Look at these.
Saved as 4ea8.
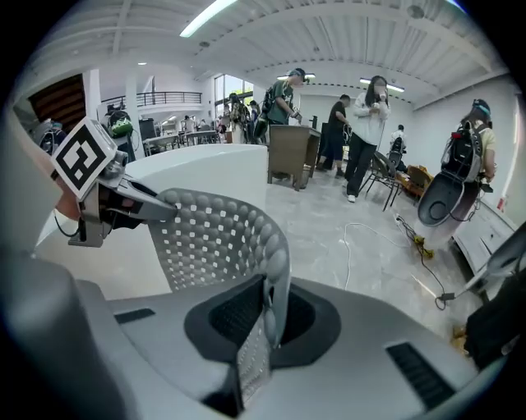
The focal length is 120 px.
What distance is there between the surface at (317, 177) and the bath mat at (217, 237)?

227 cm

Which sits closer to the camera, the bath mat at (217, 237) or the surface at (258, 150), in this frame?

the bath mat at (217, 237)

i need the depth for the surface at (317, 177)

210 cm

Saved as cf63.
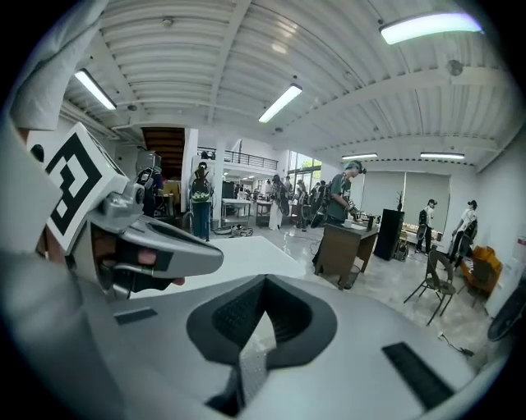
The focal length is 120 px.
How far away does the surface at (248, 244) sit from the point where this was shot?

112 cm

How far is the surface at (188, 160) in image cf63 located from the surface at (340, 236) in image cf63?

385 cm

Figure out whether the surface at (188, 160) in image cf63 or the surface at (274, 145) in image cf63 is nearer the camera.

the surface at (188, 160) in image cf63

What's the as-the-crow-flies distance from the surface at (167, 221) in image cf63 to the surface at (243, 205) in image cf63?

197 cm

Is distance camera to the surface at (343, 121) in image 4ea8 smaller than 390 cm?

yep

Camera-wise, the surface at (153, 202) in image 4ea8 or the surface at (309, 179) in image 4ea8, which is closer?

the surface at (153, 202) in image 4ea8

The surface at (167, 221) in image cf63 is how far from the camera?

244 cm

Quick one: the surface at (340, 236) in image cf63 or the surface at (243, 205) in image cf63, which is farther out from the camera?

the surface at (243, 205) in image cf63

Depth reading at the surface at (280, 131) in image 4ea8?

127 cm

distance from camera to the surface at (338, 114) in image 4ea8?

163 cm

